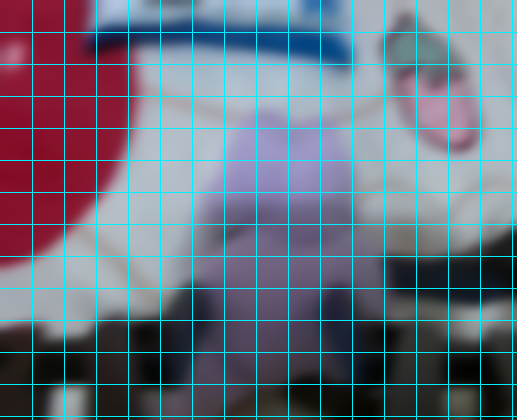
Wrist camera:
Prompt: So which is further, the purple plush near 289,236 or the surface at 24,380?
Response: The purple plush near 289,236

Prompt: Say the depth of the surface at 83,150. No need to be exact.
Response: ~0.17 m

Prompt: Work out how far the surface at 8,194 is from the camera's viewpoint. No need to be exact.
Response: ~0.15 m

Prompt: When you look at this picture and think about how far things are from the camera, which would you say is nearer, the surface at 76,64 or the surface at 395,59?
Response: The surface at 76,64

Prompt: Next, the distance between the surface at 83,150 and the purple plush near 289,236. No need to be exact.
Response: ~0.08 m

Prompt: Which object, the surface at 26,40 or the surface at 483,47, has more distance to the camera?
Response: The surface at 483,47

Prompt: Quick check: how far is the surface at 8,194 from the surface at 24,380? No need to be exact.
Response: ~0.10 m

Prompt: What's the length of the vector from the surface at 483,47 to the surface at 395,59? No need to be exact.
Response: ~0.09 m

